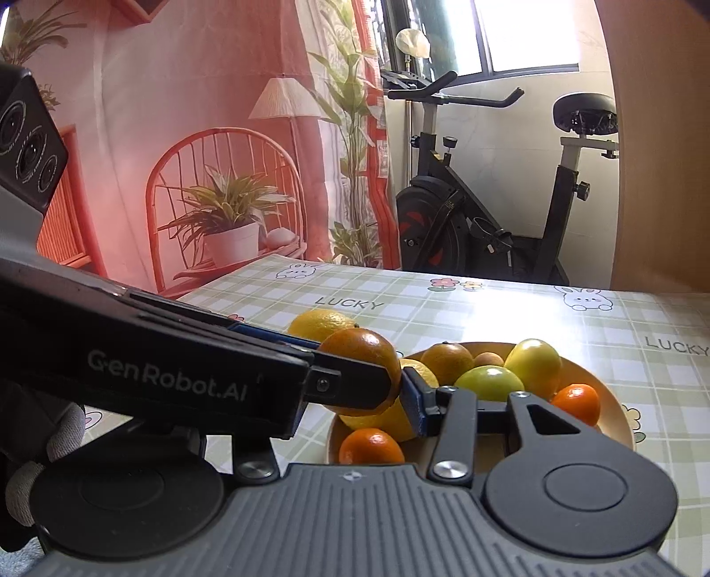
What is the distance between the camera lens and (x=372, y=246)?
1.150 metres

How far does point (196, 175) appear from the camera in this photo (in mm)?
634

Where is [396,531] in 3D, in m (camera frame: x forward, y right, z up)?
(0.039, 0.007, -0.035)

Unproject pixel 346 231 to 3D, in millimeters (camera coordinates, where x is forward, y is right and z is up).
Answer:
(1030, -20, 194)

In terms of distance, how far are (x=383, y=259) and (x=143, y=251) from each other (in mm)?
819

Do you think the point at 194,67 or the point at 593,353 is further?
the point at 194,67

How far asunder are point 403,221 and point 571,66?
3.167 feet

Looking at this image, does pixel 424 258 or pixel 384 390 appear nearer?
pixel 384 390

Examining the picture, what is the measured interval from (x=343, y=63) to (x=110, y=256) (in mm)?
841

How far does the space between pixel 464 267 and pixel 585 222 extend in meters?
0.505

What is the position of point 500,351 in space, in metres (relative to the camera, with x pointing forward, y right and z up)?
(0.238, 0.115, -0.046)

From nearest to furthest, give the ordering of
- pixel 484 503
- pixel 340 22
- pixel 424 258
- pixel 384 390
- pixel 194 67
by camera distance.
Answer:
pixel 484 503 → pixel 384 390 → pixel 194 67 → pixel 340 22 → pixel 424 258

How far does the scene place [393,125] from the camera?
4.356 feet

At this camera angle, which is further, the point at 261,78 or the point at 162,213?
the point at 261,78

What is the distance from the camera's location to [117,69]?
1.444ft

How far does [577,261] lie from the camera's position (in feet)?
3.450

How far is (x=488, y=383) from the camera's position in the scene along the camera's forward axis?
0.581 ft

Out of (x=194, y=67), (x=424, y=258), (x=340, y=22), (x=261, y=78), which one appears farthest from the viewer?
(x=424, y=258)

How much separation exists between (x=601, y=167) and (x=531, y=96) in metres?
0.352

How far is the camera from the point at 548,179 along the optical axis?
101.3 cm

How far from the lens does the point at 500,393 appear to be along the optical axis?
171mm

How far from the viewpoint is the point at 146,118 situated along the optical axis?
52.4 centimetres

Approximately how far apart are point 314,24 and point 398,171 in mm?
767
